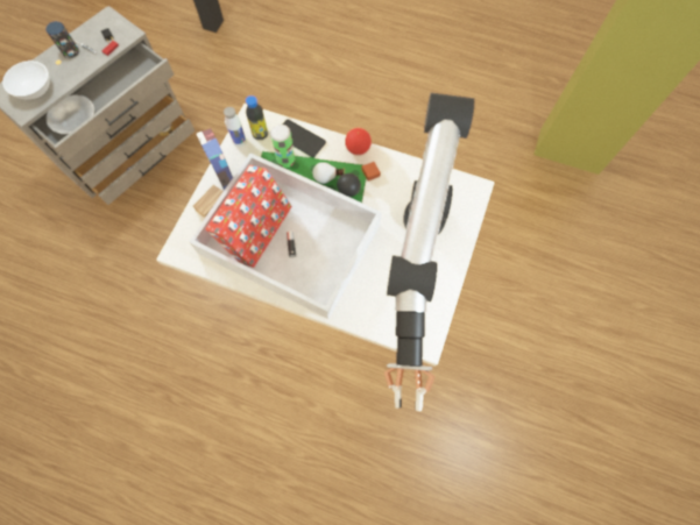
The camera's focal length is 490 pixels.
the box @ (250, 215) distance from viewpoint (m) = 1.2
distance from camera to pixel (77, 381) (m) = 1.9
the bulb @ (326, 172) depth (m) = 1.3
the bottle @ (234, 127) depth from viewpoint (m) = 1.3
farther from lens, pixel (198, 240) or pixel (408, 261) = pixel (198, 240)
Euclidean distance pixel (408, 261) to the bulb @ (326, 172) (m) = 0.4
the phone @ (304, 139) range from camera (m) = 1.4
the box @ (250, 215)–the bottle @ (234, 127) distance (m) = 0.3
